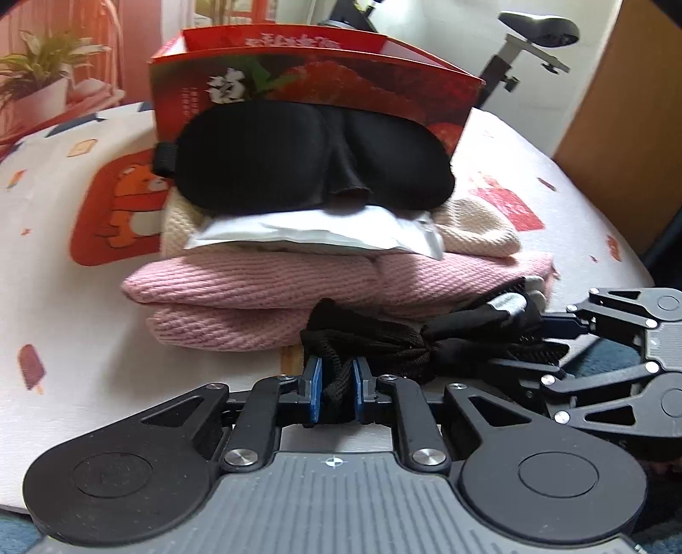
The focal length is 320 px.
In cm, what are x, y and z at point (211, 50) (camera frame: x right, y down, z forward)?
(-8.3, -15.7, 15.6)

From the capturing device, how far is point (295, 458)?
0.199 ft

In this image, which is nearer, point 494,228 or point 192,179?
point 192,179

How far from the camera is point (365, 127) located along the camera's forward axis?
7.93 inches

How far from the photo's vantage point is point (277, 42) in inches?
12.26

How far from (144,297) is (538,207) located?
407mm

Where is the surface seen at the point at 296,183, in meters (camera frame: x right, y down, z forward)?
(-0.022, -0.059, 0.175)

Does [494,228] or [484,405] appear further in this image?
[494,228]

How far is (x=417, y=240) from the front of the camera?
0.168 meters

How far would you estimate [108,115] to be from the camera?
1.121 feet

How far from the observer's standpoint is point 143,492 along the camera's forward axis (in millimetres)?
44

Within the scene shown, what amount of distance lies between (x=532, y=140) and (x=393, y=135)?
0.985 meters

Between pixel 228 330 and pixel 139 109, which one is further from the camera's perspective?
pixel 139 109

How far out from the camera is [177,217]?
0.160 meters

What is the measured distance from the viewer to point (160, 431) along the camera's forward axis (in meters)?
0.062

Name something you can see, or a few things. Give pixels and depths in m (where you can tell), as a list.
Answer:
- cream knit cloth (183, 226): 0.160 m
- black mesh glove (405, 341)
- folded pink knit cloth (256, 290): 0.151 m
- black eye mask (299, 162): 0.176 m
- white packet (307, 235): 0.159 m
- red printed box (320, 85): 0.203 m

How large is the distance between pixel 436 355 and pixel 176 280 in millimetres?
131

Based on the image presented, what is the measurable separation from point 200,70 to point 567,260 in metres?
0.369
